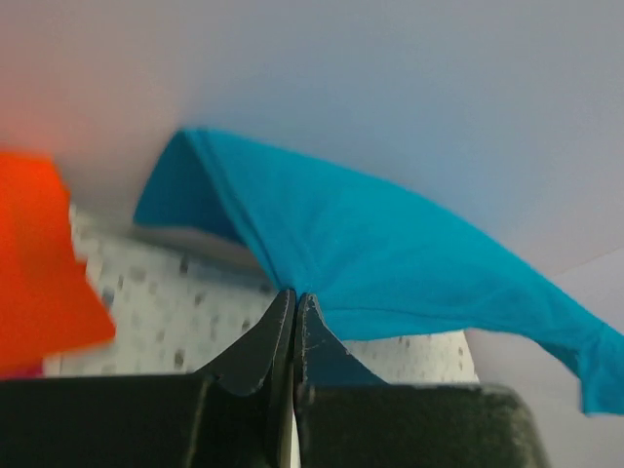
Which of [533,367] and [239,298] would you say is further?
[533,367]

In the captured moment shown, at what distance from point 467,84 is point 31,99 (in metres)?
0.405

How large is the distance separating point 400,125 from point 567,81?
0.179m

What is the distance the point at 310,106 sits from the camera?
378 mm

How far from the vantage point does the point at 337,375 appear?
7.4cm

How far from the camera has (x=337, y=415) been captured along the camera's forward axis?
0.032 metres

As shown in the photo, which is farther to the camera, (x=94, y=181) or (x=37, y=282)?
(x=94, y=181)

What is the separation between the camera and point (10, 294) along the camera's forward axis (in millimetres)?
288

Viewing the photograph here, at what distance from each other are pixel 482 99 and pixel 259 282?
0.378 metres

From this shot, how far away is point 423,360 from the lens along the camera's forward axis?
0.763 meters

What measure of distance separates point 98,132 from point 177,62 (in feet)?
0.375

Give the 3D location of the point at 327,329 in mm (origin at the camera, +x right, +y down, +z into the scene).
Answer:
(2, 25, 104)

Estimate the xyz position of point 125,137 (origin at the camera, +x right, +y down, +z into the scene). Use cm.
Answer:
(-19.2, -9.9, 37.6)

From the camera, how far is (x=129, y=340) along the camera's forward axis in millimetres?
407

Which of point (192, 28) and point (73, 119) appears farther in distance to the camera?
point (73, 119)

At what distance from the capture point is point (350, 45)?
32.8 cm

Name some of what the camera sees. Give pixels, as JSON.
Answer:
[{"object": "teal cloth", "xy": [390, 253]}]

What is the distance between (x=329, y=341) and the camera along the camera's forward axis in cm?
9.5
